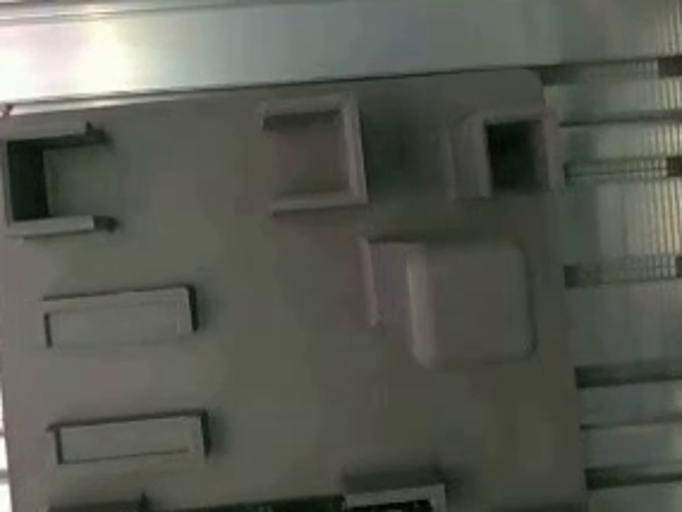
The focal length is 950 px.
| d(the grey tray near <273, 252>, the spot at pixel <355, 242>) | 3 centimeters. |
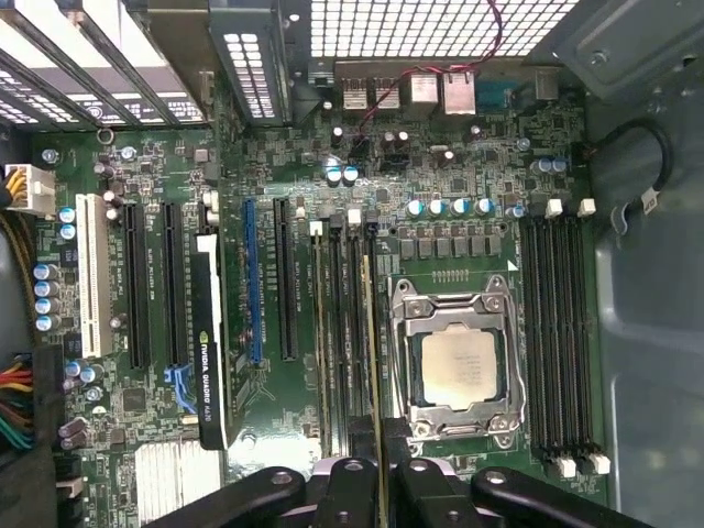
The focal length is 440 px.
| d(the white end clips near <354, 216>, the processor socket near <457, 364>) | 10 centimeters. |
